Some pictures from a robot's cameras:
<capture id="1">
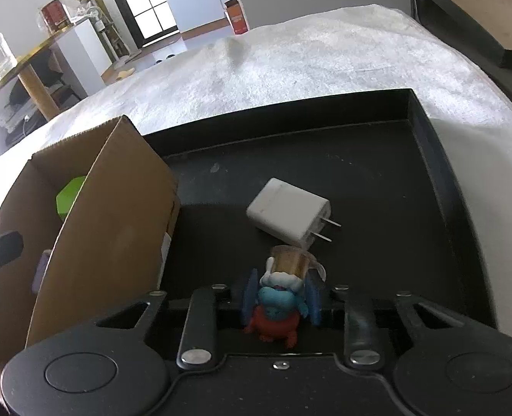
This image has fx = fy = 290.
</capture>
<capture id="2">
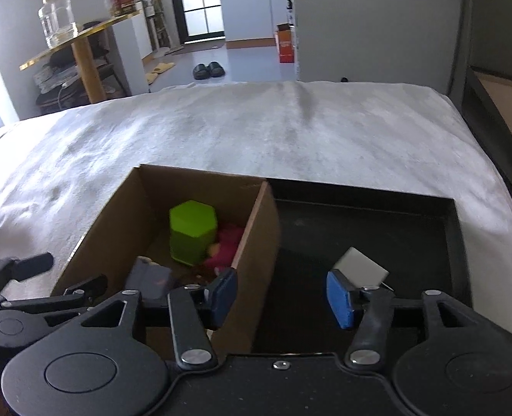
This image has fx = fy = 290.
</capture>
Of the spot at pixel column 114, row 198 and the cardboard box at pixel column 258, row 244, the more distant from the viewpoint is the spot at pixel column 114, row 198.
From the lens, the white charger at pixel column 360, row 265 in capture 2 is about 0.263 m away.
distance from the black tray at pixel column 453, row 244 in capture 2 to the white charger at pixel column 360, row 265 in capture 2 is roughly 0.120 m
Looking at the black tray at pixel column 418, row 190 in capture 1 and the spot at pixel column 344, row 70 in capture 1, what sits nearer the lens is the black tray at pixel column 418, row 190 in capture 1.
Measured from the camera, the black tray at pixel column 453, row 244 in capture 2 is 0.265 m away.
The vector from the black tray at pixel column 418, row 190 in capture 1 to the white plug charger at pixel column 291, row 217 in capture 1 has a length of 0.097 m.
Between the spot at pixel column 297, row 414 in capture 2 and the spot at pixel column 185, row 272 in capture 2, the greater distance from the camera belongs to the spot at pixel column 185, row 272 in capture 2.
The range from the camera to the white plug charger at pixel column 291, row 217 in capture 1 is 0.182 m.
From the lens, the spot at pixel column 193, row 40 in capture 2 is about 2.894 m away.
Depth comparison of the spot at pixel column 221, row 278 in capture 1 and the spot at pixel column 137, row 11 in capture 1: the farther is the spot at pixel column 137, row 11 in capture 1.
